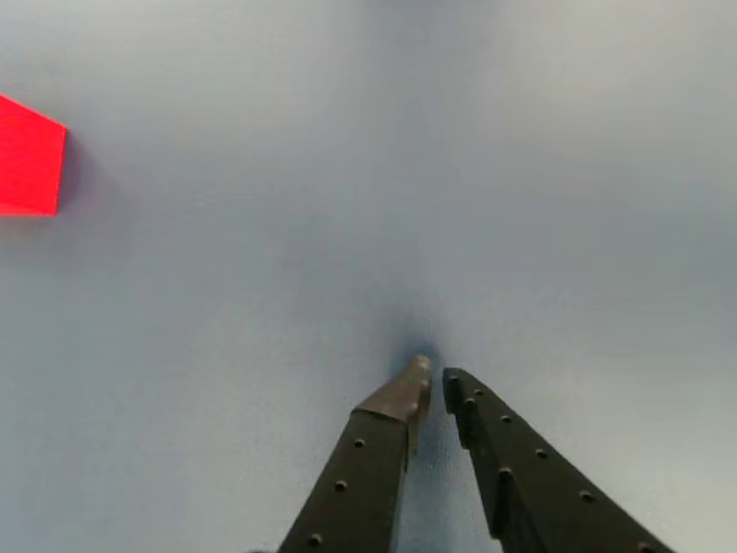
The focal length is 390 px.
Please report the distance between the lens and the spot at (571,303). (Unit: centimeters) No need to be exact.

Looks like 14 centimeters.

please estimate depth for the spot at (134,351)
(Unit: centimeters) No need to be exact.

Close to 15 centimeters.

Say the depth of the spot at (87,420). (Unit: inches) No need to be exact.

About 6 inches.

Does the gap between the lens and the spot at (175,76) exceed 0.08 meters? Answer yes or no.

Yes.

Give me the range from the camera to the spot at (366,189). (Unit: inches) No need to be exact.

The spot at (366,189) sits about 6 inches away.

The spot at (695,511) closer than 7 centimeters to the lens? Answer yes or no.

No.

